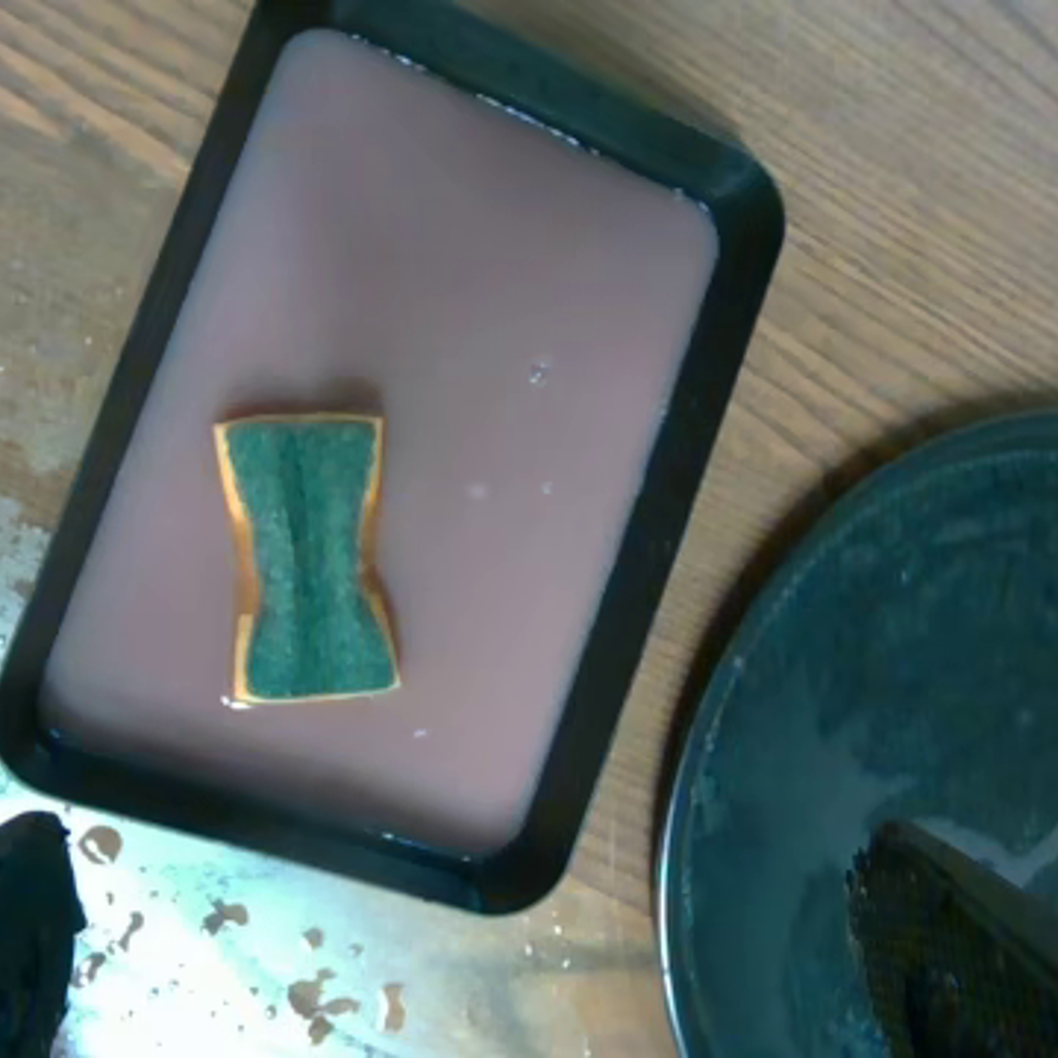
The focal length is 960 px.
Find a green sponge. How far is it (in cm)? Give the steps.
Pixel: (298, 459)
Endpoints: (297, 418), (316, 696)
Span in the image = sqrt((316 - 297)^2 + (696 - 418)^2) = 279 px
Physical span ≈ 8.9 cm
Distance = focal length * physical span / span in the image = 960 * 8.9 / 279 = 30.6 cm
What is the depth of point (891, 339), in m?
0.385
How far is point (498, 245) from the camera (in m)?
0.341
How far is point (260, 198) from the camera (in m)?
0.321
